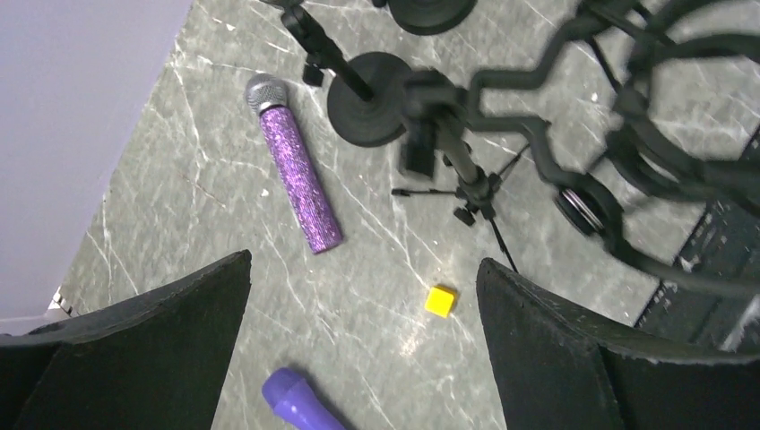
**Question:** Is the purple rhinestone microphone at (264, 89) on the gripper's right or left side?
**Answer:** Left.

